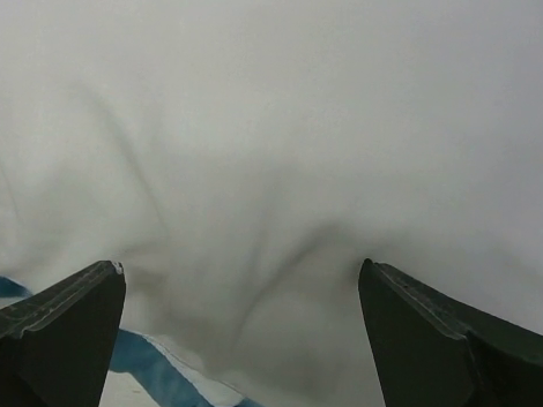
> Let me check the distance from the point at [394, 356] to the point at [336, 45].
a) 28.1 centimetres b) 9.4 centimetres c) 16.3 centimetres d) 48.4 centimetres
b)
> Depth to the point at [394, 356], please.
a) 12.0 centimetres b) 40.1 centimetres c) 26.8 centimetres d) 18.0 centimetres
a)
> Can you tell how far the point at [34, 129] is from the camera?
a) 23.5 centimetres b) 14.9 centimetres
b)
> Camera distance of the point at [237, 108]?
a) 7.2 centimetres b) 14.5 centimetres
b)
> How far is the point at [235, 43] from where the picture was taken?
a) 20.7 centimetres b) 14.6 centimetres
b)
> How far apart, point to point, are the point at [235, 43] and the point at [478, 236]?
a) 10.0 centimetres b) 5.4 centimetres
a)
